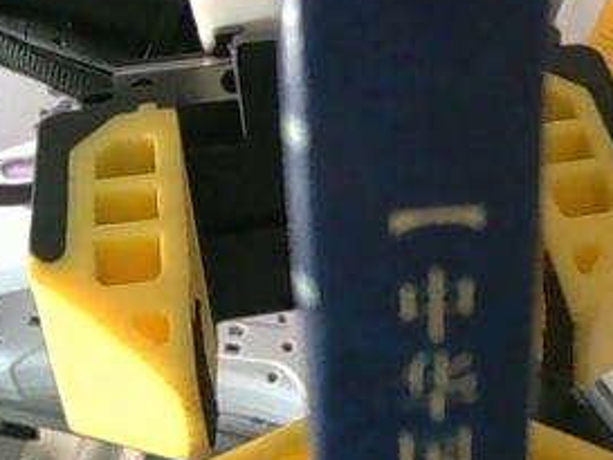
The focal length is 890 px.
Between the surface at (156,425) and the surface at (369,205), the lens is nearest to the surface at (369,205).
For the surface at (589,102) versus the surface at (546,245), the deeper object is the surface at (589,102).
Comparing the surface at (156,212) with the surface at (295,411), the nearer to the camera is the surface at (156,212).
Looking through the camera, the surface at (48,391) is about 502 mm away.
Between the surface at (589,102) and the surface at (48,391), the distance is 400 mm.
